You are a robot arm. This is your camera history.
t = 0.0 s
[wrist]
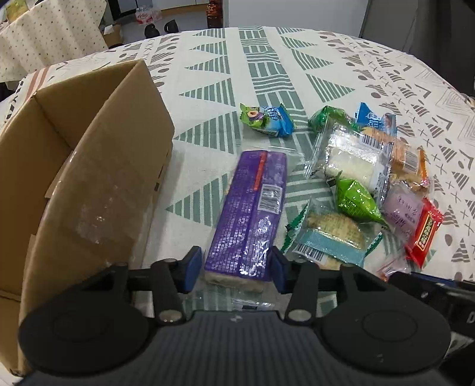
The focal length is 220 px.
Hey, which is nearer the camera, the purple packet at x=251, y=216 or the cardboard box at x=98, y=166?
That's the cardboard box.
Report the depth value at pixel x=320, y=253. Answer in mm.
It's about 137 mm away.
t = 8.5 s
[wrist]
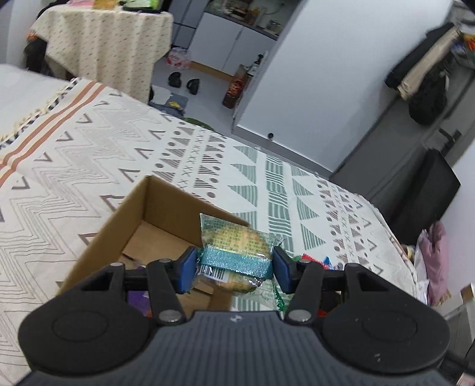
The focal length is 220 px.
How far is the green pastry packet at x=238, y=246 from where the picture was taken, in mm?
That's 141 mm.
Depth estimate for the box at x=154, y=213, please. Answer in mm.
I'd say 304 mm.
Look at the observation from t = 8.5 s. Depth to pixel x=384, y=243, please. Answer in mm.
558 mm.
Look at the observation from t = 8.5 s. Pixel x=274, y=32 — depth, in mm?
About 2098 mm from the camera.
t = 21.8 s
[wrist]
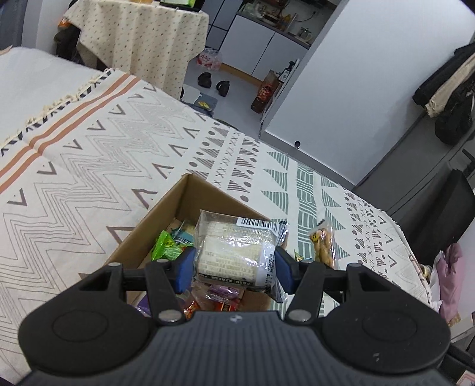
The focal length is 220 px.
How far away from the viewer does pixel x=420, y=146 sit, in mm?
Depth: 1052 mm.
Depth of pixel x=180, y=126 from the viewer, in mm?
506 mm, roughly.
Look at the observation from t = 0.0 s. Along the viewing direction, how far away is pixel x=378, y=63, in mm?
306 mm.
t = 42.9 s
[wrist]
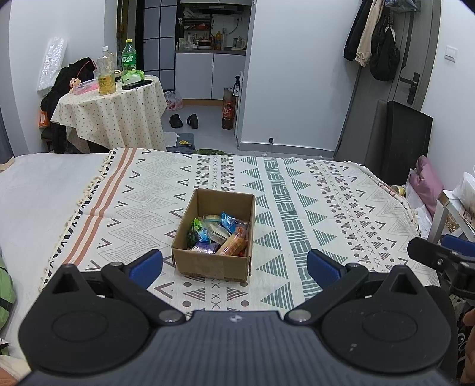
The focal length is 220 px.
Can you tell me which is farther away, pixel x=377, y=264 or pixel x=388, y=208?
The more distant is pixel x=388, y=208.
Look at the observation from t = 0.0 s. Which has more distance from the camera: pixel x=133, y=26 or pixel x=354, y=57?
That would be pixel x=133, y=26.
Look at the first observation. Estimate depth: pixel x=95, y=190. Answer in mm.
I'd say 93 mm.
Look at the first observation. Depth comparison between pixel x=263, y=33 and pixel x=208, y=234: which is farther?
Pixel x=263, y=33 is further away.
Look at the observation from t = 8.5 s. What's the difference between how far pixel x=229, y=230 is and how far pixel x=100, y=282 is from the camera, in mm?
73 mm farther.
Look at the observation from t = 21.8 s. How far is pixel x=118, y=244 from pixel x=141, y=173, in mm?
145 mm
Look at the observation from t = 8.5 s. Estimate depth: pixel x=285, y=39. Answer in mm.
About 1056 mm.
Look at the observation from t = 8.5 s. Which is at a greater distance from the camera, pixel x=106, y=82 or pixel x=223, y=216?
Pixel x=106, y=82 lies farther out.
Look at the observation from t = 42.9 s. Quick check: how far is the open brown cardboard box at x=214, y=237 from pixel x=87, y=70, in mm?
~1333 mm
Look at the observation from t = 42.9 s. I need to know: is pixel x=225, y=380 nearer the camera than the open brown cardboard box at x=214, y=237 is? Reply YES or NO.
YES
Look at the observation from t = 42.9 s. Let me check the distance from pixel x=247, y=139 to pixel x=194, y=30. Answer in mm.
1945 mm or so.
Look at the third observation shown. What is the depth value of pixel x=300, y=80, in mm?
Approximately 1204 mm.
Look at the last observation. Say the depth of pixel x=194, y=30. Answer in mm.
Pixel x=194, y=30 sits about 2301 mm away.
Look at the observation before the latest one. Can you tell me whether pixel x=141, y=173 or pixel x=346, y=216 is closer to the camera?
Pixel x=141, y=173 is closest.
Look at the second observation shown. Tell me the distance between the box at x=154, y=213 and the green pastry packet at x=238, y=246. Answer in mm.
Best guess: 201 mm.
